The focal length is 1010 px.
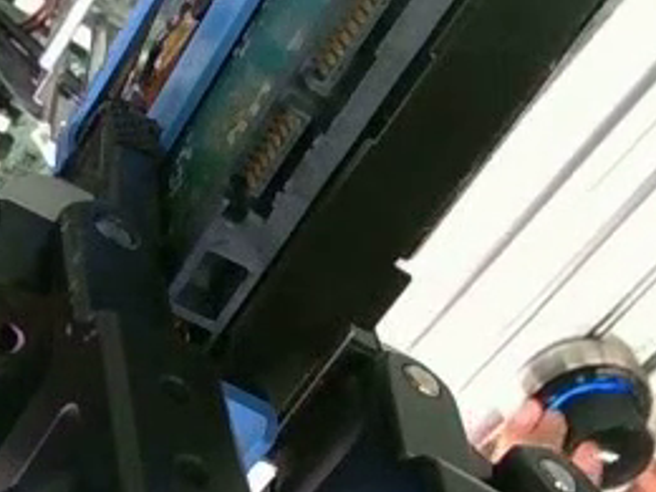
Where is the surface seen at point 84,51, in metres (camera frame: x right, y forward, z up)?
(-0.073, 0.295, 0.059)

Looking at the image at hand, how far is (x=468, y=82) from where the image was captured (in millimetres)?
117

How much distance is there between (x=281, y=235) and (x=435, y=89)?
2.5 cm

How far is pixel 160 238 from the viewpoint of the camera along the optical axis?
0.12 meters

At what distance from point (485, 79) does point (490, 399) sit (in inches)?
18.44

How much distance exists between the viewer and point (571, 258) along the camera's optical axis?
532 mm

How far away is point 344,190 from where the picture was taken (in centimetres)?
12.2

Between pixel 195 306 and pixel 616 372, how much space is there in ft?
1.48

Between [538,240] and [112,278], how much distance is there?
17.25 inches

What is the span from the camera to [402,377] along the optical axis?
127 mm

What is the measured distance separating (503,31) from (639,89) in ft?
1.31

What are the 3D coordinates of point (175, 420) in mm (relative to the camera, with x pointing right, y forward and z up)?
(-13, 84, -15)

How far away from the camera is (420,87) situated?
0.12m

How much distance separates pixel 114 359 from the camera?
0.09 metres

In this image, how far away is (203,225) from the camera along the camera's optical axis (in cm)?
12.6

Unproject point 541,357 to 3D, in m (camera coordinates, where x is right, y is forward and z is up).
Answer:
(0.109, 0.555, -0.059)

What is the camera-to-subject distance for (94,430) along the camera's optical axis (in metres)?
0.08
